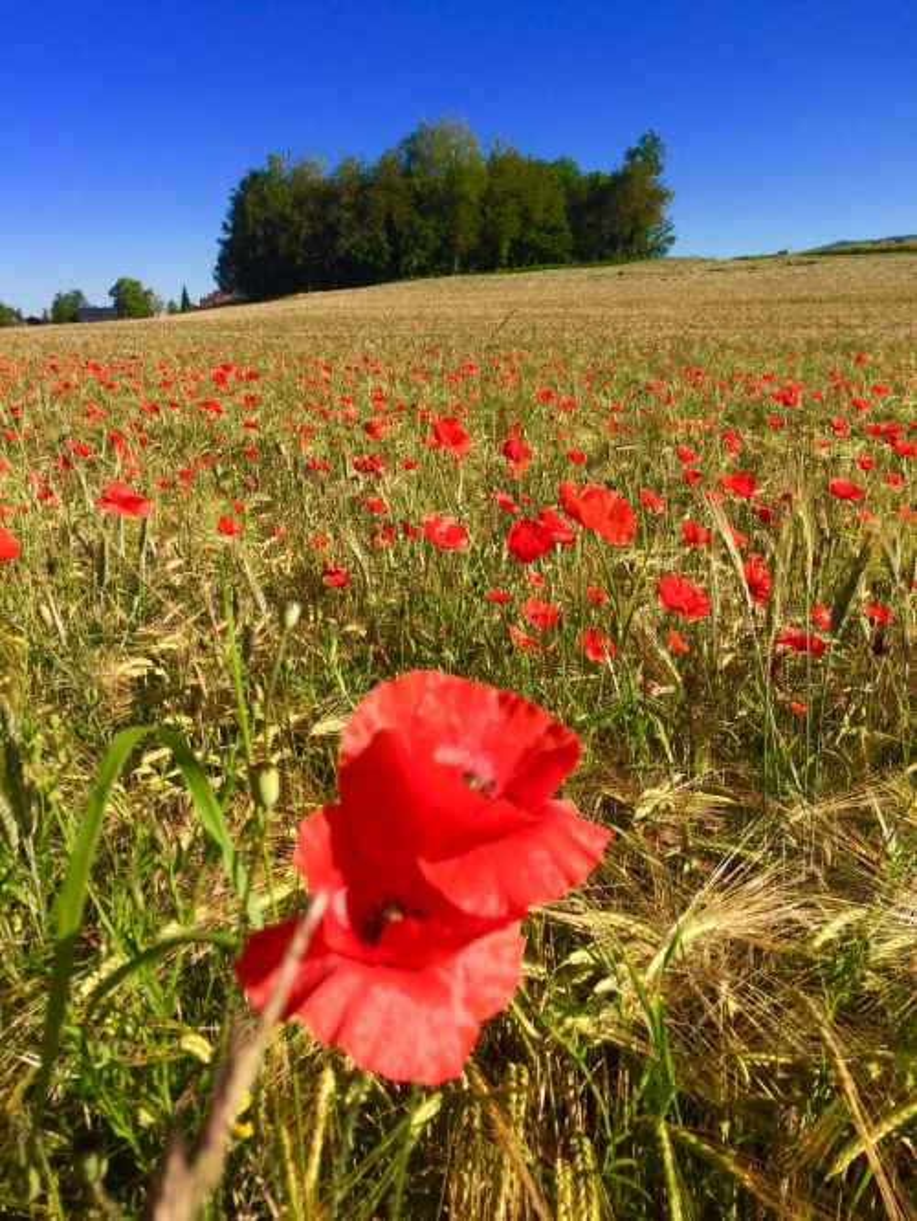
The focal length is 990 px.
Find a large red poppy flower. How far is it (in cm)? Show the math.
Location: (386, 959)
Opposite edges: (294, 864), (477, 1033)
Apparent size = √((477 − 294)² + (1033 − 864)²) = 249 px
Physical size ≈ 6.0 cm
Depth = focal length × physical size ÷ apparent size = 990 × 6.0 ÷ 249 = 23.9 cm
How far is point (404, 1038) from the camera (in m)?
0.23
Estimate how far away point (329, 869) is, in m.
0.25
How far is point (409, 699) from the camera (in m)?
0.27
